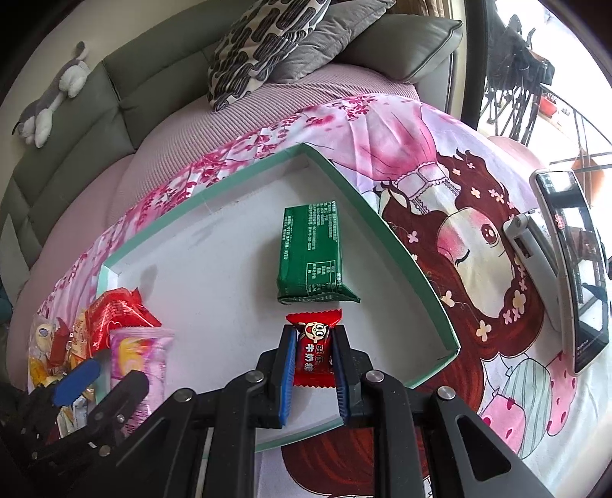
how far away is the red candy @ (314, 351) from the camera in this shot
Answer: It's roughly 10.9 cm from the lens.
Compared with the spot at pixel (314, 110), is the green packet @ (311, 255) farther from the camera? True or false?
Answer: false
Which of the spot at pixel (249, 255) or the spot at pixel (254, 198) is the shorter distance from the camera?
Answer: The closer one is the spot at pixel (249, 255).
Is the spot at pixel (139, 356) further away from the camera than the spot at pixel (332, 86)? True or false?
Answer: false
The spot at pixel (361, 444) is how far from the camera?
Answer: It's 11.0 cm away.
